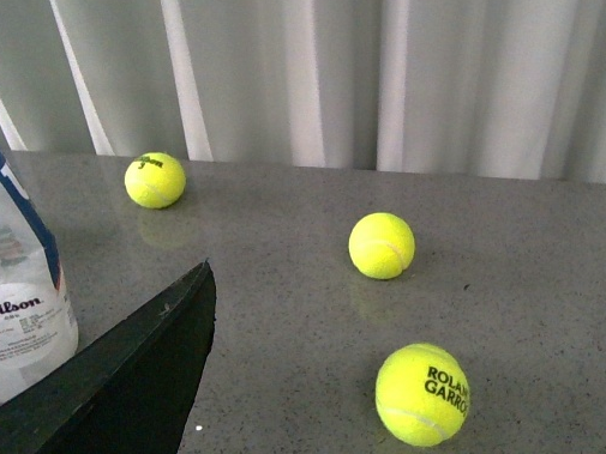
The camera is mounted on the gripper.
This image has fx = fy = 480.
Prompt: Locate the tennis can with one point. Answer "not visible" if you can't see it.
Response: [19, 288]

Prompt: Locate the tape with one point. Answer "not visible" if you can't see it.
Response: not visible

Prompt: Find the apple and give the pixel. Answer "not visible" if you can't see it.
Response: not visible

